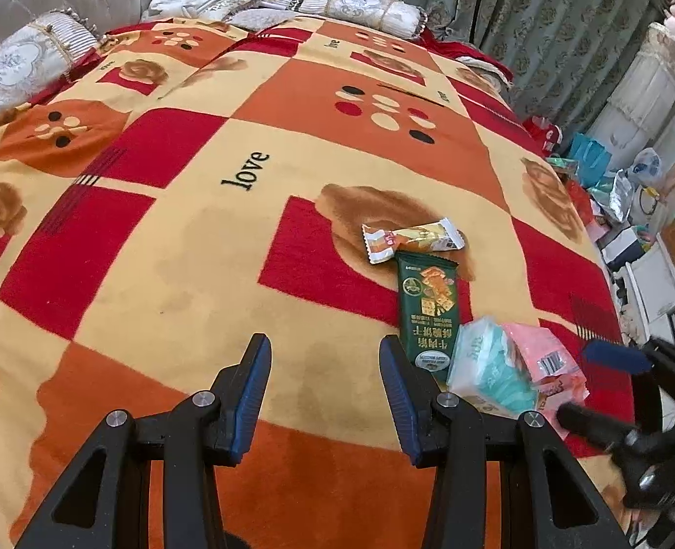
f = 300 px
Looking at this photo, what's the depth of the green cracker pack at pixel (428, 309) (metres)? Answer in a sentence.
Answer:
The green cracker pack at pixel (428, 309) is at a depth of 0.198 metres.
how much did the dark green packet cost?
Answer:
can't tell from the photo
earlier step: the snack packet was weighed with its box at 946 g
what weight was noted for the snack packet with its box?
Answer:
946 g
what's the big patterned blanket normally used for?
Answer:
covering a bed and keeping warm
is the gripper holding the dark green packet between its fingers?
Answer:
no, it isn't
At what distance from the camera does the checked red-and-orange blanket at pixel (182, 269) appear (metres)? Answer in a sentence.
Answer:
The depth of the checked red-and-orange blanket at pixel (182, 269) is 0.179 metres.
